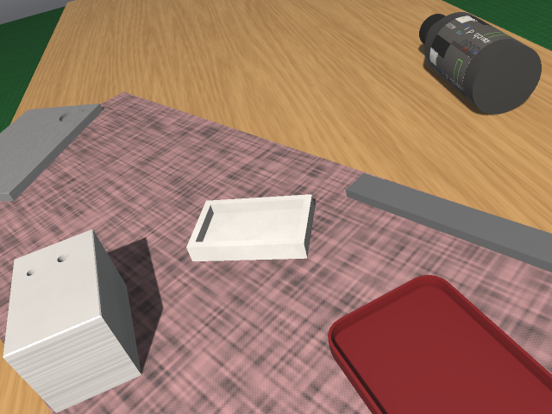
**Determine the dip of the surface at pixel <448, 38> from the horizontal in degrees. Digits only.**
44

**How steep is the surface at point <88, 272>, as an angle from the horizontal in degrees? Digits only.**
0

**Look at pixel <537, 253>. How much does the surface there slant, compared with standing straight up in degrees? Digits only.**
89

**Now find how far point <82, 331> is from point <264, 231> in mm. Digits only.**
127

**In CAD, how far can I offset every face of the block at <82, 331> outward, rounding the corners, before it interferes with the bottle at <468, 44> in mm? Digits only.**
277

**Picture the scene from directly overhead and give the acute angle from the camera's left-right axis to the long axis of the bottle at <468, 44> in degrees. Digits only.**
80

